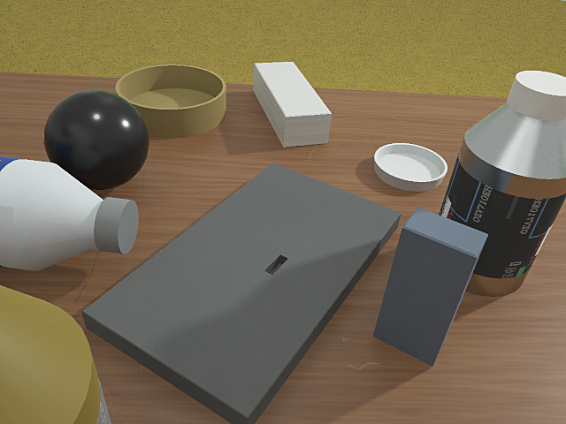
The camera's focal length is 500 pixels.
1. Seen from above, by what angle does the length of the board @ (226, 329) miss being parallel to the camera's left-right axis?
58°
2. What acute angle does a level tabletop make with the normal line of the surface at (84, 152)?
15°
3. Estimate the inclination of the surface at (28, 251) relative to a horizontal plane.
89°
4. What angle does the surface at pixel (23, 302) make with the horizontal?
58°
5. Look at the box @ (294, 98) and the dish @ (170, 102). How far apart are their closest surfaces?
34 millimeters
